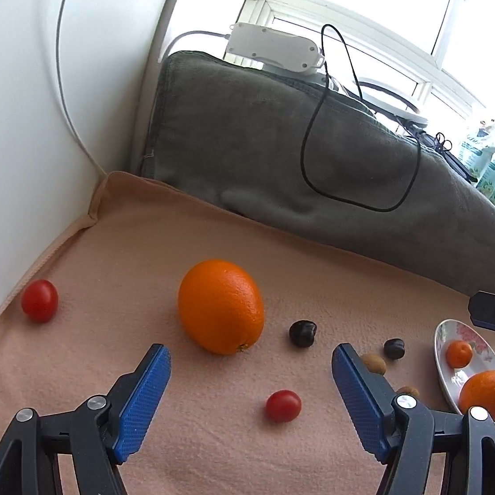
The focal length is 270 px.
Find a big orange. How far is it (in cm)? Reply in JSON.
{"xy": [221, 310], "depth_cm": 18.1}
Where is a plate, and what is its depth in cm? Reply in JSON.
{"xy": [450, 330], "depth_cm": 28.8}
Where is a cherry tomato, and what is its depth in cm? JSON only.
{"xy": [39, 299], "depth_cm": 15.9}
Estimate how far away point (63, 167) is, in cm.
18.8
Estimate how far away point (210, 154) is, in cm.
31.1
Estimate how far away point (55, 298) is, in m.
0.173
